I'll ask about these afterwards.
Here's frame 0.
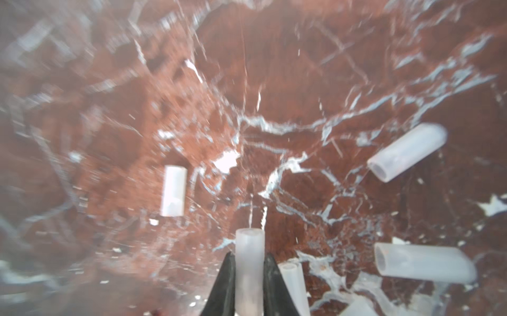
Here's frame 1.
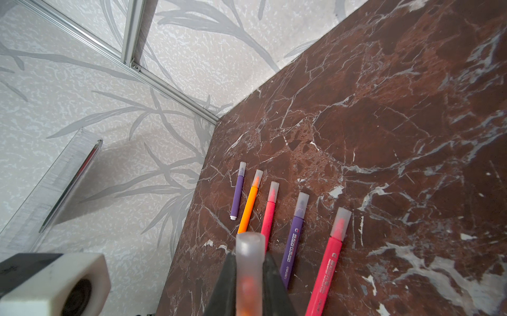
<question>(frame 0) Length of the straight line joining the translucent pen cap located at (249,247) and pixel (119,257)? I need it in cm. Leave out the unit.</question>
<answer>13.5</answer>
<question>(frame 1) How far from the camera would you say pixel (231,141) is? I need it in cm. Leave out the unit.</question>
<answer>59.7</answer>
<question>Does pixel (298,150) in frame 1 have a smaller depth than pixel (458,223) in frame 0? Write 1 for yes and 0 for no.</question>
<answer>0</answer>
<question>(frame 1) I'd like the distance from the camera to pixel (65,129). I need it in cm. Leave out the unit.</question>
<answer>54.1</answer>
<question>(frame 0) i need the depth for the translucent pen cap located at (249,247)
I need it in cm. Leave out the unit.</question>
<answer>8.5</answer>
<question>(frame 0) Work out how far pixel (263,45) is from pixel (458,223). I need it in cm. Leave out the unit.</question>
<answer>17.1</answer>
